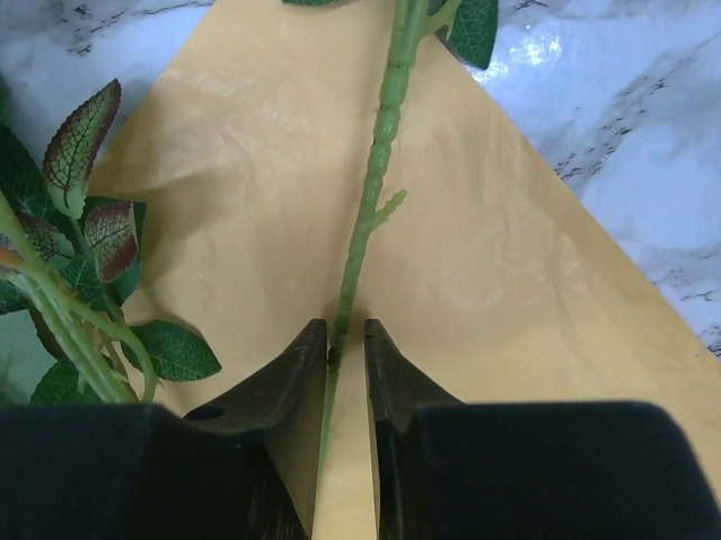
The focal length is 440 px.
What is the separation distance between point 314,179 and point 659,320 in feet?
0.424

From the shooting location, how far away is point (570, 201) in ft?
0.459

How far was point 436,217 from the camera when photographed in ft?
0.462

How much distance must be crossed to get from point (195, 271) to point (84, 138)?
0.050 m

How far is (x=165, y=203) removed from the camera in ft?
0.452

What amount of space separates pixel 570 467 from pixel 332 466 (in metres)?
0.158

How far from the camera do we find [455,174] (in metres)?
0.136

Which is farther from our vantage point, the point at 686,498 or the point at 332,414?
the point at 332,414

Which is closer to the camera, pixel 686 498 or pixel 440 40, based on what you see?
pixel 686 498

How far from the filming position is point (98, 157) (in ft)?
0.436

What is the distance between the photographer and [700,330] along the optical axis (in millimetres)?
159

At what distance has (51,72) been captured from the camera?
0.125 m

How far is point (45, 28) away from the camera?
0.122 metres

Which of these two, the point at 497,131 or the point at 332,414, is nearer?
the point at 497,131

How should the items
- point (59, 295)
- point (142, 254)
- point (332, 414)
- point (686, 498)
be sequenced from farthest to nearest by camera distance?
point (332, 414), point (142, 254), point (59, 295), point (686, 498)

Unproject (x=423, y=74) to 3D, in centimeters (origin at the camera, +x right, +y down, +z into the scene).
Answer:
(1.8, -5.6, 12.7)

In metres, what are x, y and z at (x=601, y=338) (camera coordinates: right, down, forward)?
(0.086, 0.025, 0.156)

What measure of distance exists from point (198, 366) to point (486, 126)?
12.1 cm

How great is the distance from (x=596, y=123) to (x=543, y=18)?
3.5 centimetres

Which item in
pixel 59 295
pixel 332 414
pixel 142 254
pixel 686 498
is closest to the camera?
pixel 686 498

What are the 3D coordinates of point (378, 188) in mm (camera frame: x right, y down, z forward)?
(5, -25, 134)

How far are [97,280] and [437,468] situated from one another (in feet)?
0.400

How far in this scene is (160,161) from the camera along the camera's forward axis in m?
0.134
